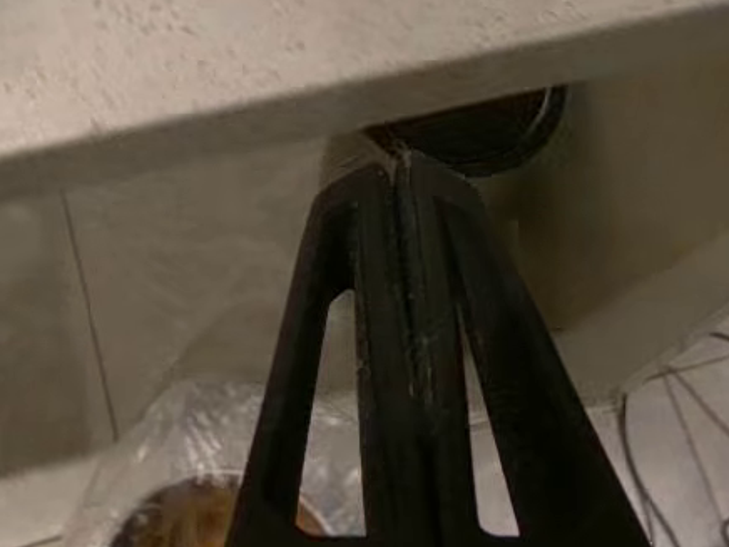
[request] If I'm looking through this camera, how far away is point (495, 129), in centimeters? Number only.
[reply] 98.3
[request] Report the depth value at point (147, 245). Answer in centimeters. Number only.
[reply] 124.2
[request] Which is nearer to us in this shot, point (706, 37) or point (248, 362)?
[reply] point (706, 37)
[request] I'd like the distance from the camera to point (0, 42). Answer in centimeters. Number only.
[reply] 35.8
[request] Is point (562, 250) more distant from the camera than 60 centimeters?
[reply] Yes
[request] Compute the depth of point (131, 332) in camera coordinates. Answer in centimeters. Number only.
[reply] 120.3
